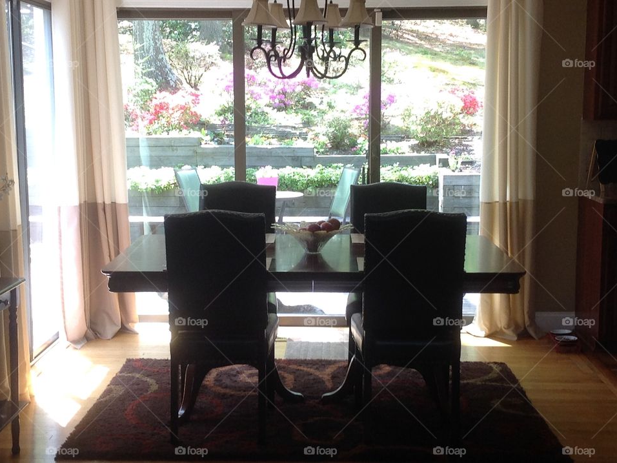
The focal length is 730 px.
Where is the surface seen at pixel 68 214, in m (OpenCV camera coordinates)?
(-1.57, -0.11, 4.75)

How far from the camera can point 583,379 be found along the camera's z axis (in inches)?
168

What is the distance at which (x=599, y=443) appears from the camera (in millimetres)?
3447

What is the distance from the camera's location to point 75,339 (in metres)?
4.85

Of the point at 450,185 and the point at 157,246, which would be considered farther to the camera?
the point at 450,185

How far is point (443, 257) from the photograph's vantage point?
3.17 m

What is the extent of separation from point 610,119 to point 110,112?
327 centimetres

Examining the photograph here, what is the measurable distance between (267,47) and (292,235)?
1.82 m

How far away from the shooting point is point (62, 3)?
4596mm

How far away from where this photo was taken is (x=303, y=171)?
5.14 metres

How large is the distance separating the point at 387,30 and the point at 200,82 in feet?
4.38

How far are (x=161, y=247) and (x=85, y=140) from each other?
1438 millimetres

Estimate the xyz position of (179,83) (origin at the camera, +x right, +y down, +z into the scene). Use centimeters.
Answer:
(-89, -102, 504)

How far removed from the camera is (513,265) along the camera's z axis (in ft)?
11.1

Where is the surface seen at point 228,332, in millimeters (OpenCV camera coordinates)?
(-371, 464, 3367)

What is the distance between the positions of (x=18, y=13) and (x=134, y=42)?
36.6 inches

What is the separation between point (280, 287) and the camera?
3.35 m

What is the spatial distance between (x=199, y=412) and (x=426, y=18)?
119 inches

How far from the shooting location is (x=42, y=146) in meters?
4.63

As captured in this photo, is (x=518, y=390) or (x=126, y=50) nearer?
(x=518, y=390)

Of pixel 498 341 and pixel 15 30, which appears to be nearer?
pixel 15 30
